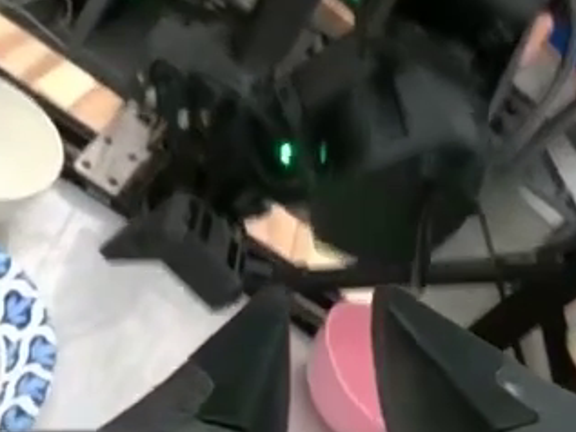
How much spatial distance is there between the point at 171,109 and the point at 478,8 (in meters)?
0.157

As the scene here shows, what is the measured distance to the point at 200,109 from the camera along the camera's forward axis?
302 mm

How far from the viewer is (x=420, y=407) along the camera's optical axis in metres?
0.079

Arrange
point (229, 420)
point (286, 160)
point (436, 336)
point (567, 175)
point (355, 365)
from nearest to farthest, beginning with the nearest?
point (229, 420) < point (436, 336) < point (286, 160) < point (355, 365) < point (567, 175)

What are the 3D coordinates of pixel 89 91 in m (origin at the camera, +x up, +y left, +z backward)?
(0.147, 0.234, -0.689)

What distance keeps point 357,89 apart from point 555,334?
2965 millimetres

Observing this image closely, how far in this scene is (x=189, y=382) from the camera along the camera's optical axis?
6.9 centimetres

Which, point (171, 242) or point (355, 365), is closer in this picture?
point (171, 242)

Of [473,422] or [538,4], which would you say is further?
[538,4]

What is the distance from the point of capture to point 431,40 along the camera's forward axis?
0.905 feet

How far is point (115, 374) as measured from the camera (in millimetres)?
457

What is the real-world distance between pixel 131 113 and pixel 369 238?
1.594 ft

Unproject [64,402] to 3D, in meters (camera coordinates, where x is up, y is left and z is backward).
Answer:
(-0.133, 0.160, -0.416)

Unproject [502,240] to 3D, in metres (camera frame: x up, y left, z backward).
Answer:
(-0.153, -1.336, -3.696)

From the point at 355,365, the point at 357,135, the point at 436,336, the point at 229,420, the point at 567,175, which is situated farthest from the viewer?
the point at 567,175

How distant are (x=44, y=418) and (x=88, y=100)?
391mm

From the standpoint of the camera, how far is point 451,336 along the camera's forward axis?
8.3cm

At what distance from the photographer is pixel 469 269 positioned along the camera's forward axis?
0.571 metres

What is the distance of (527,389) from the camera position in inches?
2.64

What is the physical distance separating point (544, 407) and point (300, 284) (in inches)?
21.61

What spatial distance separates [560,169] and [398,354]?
425.1 centimetres

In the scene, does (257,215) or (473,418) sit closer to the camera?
(473,418)

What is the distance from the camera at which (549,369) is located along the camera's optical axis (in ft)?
9.131
